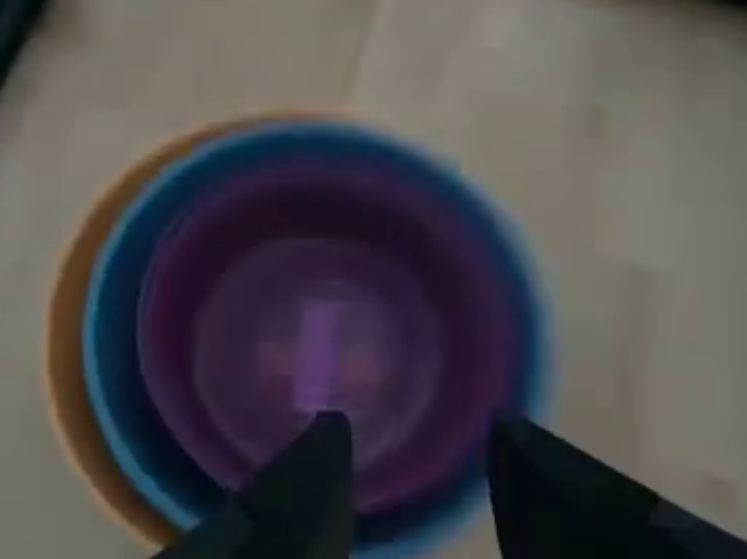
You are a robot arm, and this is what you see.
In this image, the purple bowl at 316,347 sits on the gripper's left.
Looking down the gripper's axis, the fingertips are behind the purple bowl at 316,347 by 137 mm.
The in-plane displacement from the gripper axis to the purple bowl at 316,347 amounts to 28 mm left and 40 mm down.
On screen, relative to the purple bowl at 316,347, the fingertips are lower.
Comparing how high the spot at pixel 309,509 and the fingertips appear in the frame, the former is lower.
